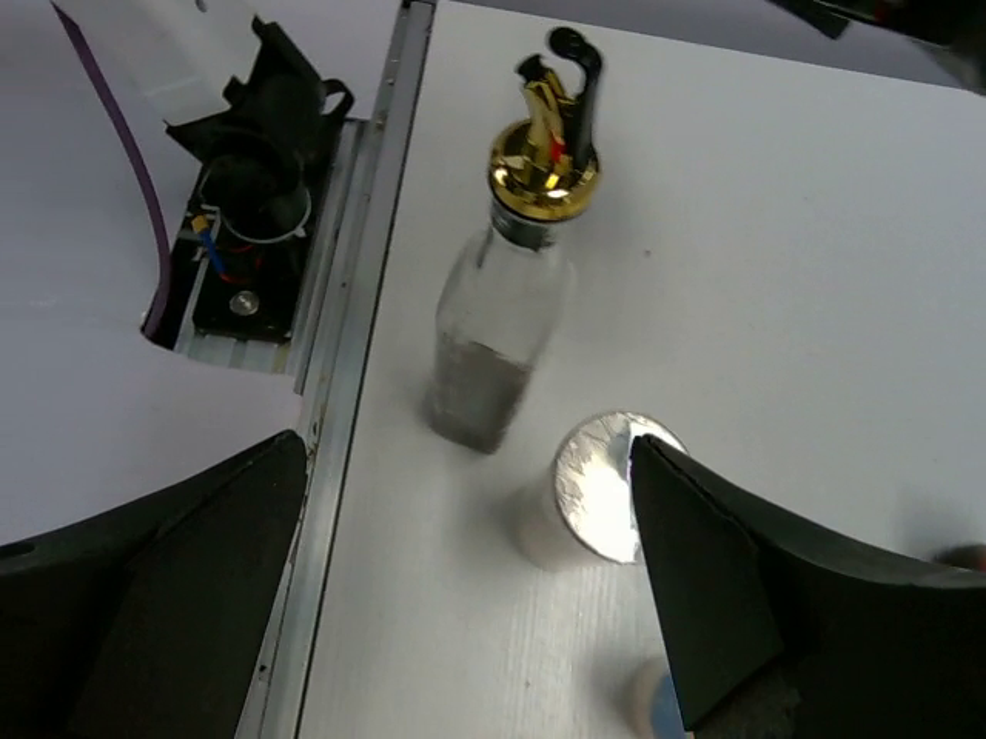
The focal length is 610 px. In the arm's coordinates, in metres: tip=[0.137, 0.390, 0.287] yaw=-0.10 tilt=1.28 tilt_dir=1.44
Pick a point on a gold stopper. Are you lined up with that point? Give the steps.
Gold stopper: at (543, 179)
Spot straight below the gripper: (431, 560)
Gap right in the picture ≈ 0.020 m
Gap up in the picture ≈ 0.083 m
Picture right, in the arm's axes = (cos(yaw), sin(yaw)) = (cos(-0.10), sin(-0.10)) = (0.995, -0.100)
Picture up, in the arm's axes = (-sin(yaw), cos(yaw)) = (0.100, 0.995)
Move = gap right × picture right + gap up × picture up = 0.020 × (0.995, -0.100) + 0.083 × (0.100, 0.995) = (0.028, 0.081) m
Target = tip + move = (0.137, 0.390) + (0.028, 0.081) = (0.165, 0.471) m
Length of the move = √(0.028² + 0.081²) = 0.086 m
Lined up (within 0.02 m)? 0.086 ≥ 0.02, so no
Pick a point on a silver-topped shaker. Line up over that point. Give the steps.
Silver-topped shaker: at (598, 490)
Spot straight below the gripper: (431, 560)
Gap right in the picture ≈ 0.068 m
Gap up in the picture ≈ 0.016 m
Picture right, in the arm's axes = (cos(yaw), sin(yaw)) = (cos(-0.10), sin(-0.10)) = (0.995, -0.100)
Picture up, in the arm's axes = (-sin(yaw), cos(yaw)) = (0.100, 0.995)
Move = gap right × picture right + gap up × picture up = 0.068 × (0.995, -0.100) + 0.016 × (0.100, 0.995) = (0.069, 0.009) m
Target = tip + move = (0.137, 0.390) + (0.069, 0.009) = (0.206, 0.399) m
Length of the move = √(0.069² + 0.009²) = 0.070 m
Already lined up (within 0.02 m)? 0.070 ≥ 0.02, so no
